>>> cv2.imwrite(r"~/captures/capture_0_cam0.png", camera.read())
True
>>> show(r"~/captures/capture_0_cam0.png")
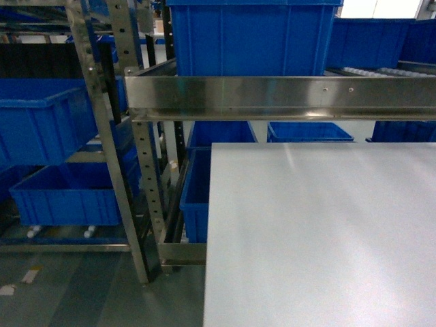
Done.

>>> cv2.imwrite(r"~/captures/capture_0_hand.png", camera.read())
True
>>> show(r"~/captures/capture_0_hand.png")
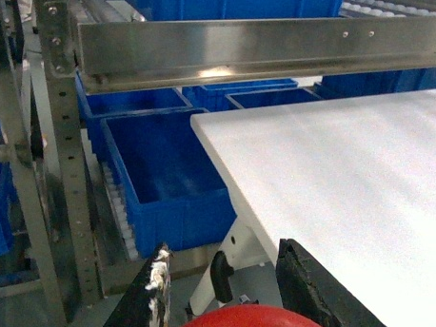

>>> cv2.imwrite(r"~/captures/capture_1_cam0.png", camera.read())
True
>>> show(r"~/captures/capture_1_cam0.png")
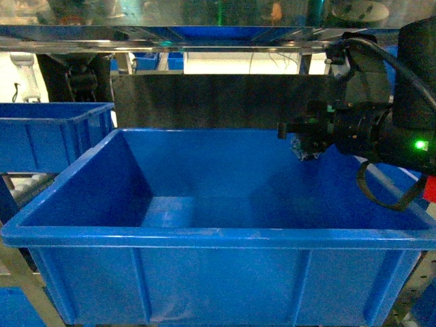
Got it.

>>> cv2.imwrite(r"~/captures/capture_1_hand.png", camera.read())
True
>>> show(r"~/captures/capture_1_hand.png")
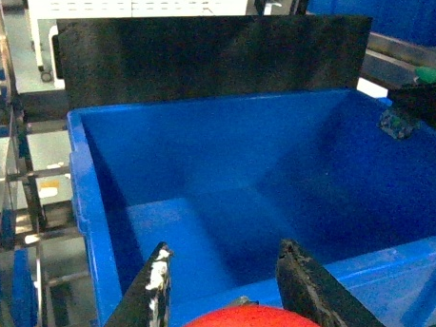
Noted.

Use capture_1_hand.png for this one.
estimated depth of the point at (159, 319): 8 cm
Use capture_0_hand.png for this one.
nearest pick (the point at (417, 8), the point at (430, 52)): the point at (430, 52)
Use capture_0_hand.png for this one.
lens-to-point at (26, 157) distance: 68 cm
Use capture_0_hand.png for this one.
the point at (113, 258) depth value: 88 cm
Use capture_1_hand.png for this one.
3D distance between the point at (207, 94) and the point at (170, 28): 11 cm
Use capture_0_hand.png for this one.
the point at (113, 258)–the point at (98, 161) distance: 41 cm
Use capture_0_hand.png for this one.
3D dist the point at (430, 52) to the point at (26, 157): 79 cm
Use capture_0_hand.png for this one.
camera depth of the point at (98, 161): 120 cm
